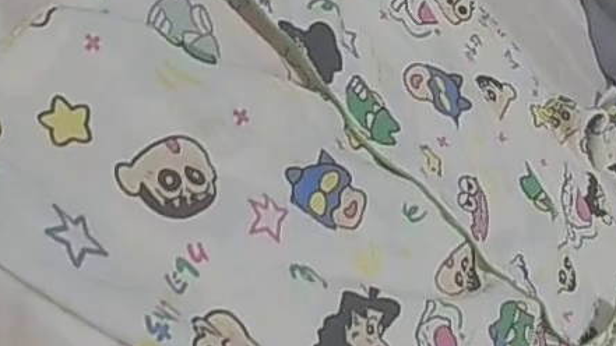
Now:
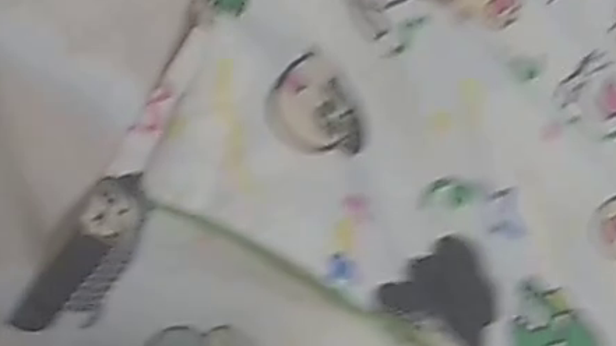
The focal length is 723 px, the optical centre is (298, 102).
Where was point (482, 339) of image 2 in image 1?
[331, 78]
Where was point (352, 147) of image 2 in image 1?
out of view
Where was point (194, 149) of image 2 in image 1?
out of view
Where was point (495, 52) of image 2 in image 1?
out of view
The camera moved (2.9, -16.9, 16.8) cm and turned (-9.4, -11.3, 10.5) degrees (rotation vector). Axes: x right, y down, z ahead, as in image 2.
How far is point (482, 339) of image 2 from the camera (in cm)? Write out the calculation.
In image 1: (331, 78)
Lens distortion: too large to triangulate
Depth ≈ 22.6 cm
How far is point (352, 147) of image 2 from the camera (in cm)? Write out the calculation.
In image 1: out of view, so can't triangulate
Depth ≈ 23.6 cm
